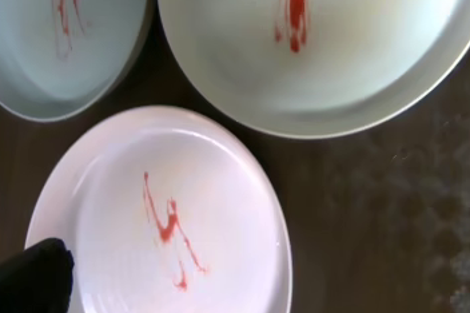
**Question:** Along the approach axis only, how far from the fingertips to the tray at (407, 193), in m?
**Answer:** Looks like 0.113 m.

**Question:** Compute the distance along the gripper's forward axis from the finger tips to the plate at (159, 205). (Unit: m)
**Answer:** It's 0.157 m.

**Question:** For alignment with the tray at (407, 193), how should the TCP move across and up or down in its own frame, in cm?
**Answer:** The sideways and vertical offset from the gripper's axis to the tray at (407, 193) is 6.8 cm to the right and 6.4 cm down.

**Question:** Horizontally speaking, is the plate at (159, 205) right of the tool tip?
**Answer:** No

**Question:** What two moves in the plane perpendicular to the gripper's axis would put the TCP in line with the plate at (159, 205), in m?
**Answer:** Go 0.076 m to the left and 0.106 m down.

